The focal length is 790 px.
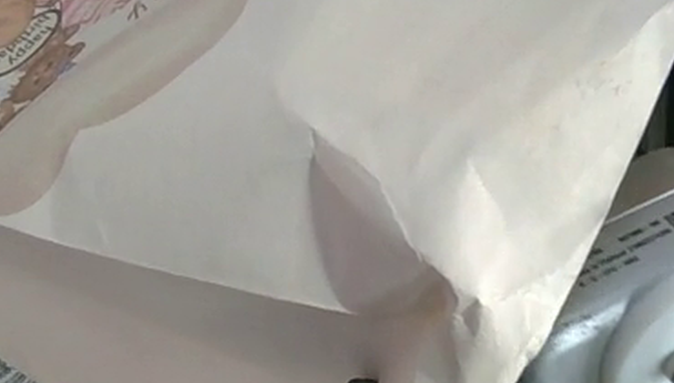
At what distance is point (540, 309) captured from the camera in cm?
9.8

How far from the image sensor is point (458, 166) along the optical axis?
10.3 centimetres

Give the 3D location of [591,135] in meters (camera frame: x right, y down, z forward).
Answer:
(0.034, -0.007, 0.103)

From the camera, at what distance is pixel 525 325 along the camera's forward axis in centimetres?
9.8

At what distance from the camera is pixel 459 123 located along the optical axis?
0.107 m

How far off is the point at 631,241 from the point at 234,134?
0.061m

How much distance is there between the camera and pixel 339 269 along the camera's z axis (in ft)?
0.371

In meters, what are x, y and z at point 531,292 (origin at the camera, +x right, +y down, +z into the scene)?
(0.025, 0.013, 0.098)

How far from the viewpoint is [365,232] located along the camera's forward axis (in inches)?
4.25

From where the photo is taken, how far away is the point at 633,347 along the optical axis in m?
0.098

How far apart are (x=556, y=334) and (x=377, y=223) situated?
0.091 feet

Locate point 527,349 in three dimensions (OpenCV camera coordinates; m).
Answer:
(0.025, 0.020, 0.098)

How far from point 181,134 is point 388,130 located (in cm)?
3.8

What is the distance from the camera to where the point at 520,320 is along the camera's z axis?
9.7 centimetres

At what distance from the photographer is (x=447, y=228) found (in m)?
0.098
